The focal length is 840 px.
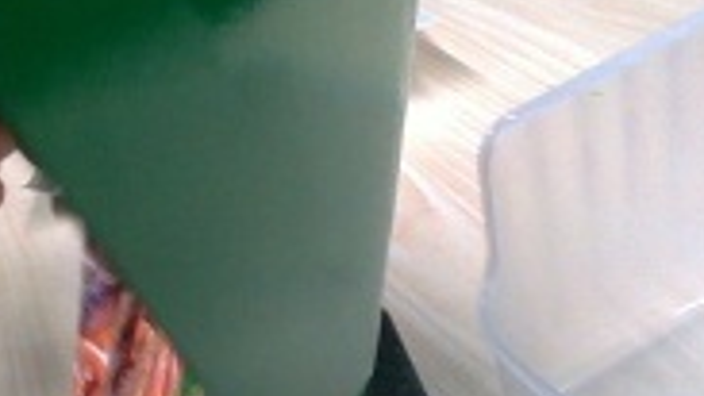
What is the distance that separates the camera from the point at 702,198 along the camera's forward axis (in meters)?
0.260

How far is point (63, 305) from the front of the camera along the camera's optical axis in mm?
338

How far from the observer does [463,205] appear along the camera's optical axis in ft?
1.122

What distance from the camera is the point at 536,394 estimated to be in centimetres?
19.9

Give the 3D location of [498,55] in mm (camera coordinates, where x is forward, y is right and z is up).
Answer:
(433, 69, 68)

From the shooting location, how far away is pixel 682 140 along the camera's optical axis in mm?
246

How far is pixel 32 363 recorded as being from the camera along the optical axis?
1.031 ft

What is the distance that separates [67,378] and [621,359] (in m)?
0.194

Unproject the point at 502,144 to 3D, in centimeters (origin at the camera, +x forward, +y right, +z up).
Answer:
(21.2, 3.5, 1.2)

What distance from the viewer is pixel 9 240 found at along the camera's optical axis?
0.391 m

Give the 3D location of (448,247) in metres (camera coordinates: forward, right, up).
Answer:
(0.322, 0.035, -0.019)

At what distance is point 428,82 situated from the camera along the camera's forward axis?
0.427 metres

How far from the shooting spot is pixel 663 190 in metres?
0.250
